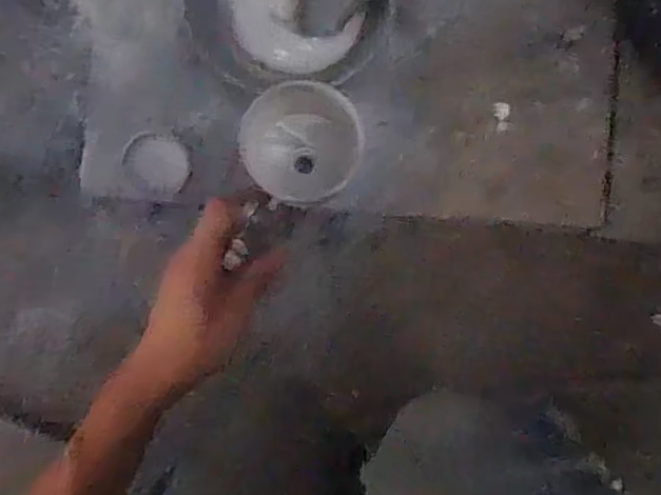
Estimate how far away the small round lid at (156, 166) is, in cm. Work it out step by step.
Edges: (122, 165), (191, 165)
Actual span ≈ 6.4 cm
Span in the image = 191 − 122 = 69 px
Focal length ≈ 610 px
Distance from the camera = focal length × actual span ÷ span in the image = 610 × 6.4 ÷ 69 = 56.6 cm
